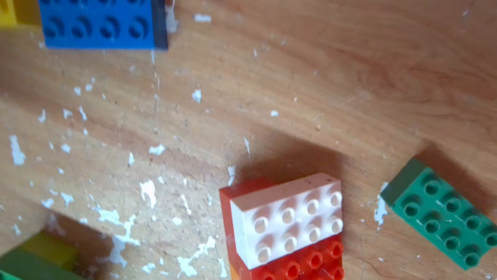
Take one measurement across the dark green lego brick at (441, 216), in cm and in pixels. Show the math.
Real span ≈ 3.0 cm
Edge pixels: (424, 236), (460, 195)
Span in the image = sqrt((460 - 424)^2 + (236 - 195)^2) = 55 px
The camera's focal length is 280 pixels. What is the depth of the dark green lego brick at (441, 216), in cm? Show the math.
Distance = focal length * real span / span in the image = 280 * 3.0 / 55 = 15.3 cm
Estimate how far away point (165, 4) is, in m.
0.174
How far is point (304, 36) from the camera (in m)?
0.171
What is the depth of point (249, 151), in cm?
18.9
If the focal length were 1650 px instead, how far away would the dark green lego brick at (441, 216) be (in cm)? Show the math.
Distance = focal length * real span / span in the image = 1650 * 3.0 / 55 = 90.0 cm
